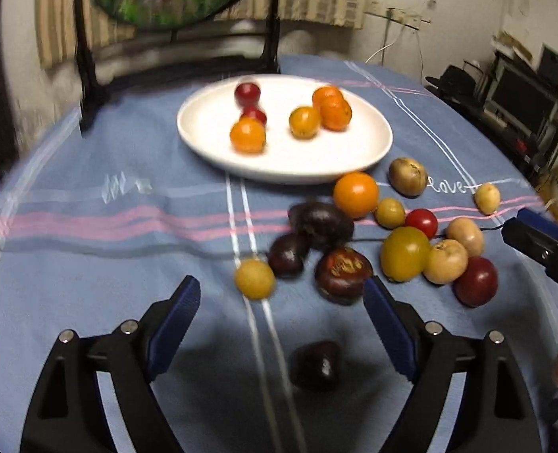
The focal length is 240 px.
Query: What's the camera's distance to the dark fruit at pixel (x=314, y=363) (m)?
Result: Its depth is about 0.116 m.
Query: From where this photo was taken, how far away is point (x=429, y=268) (m)?
Result: Point (x=429, y=268) sits about 0.161 m away.
Query: Please tell me the depth of point (x=378, y=353) as seen from the camera. Report lengths in m.
Result: It's about 0.136 m away.
Query: Estimate the camera's range to point (x=400, y=243). Report lengths in m.
Result: Somewhere near 0.158 m.
Query: Find the distance between the dark fruit at pixel (x=314, y=363) and point (x=378, y=353). Report lengths in m.
Result: ~0.051 m
Query: Which is farther away in this picture, point (x=79, y=123) or point (x=255, y=271)?
Result: It would be point (x=79, y=123).
Query: Judging from the image, how far is point (x=437, y=245) from point (x=255, y=271) (m)?
Result: They're about 0.144 m apart.
Query: Where along the depth axis is point (x=437, y=245), counting from the camera (m)?
Result: It's about 0.167 m away.
